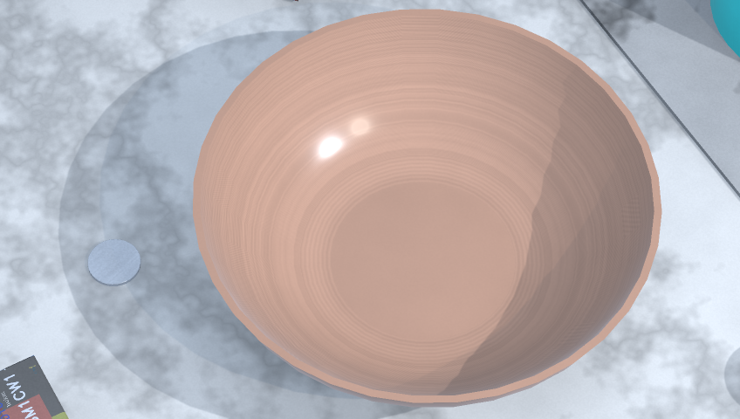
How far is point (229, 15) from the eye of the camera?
1.056 metres

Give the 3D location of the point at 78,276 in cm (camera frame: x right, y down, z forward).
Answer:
(-11.8, 2.7, 98.3)

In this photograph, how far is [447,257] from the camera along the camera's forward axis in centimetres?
98.6

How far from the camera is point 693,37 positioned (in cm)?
105.1

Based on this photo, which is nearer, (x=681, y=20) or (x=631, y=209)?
(x=631, y=209)

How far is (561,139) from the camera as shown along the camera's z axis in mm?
994

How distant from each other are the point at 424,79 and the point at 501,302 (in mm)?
101

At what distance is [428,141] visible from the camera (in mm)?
1011

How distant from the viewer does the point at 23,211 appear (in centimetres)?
99.9

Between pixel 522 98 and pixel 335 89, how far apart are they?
0.253 feet

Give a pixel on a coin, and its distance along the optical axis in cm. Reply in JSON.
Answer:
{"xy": [113, 263], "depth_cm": 98.4}

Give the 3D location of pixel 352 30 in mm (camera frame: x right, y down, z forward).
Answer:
(-7, -73, 992)

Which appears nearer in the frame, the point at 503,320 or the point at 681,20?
the point at 503,320

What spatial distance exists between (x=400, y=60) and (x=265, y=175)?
75mm

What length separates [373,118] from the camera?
1.008m

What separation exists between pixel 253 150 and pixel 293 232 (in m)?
0.037

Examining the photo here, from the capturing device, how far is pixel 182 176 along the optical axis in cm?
101.0
